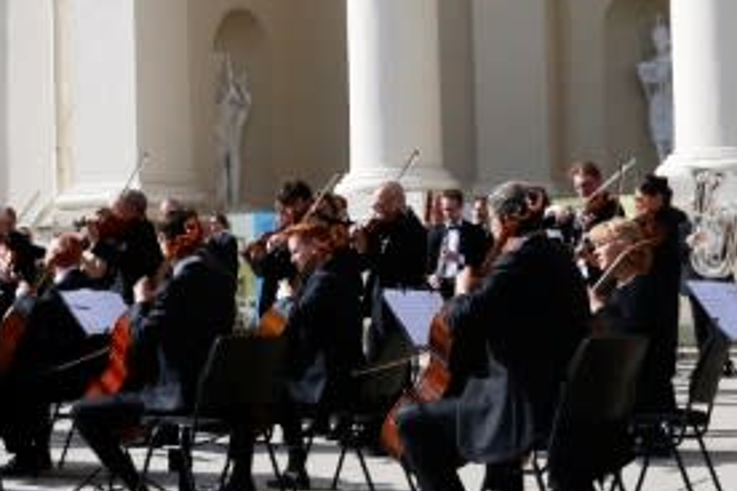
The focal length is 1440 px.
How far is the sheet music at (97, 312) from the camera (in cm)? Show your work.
Endpoints: (66, 307), (127, 307)
Physical span ~ 34.1 cm
Span in the image = 127 - 66 = 61 px
Distance from the camera = focal length * physical span / span in the image = 1440 * 34.1 / 61 = 805.0 cm
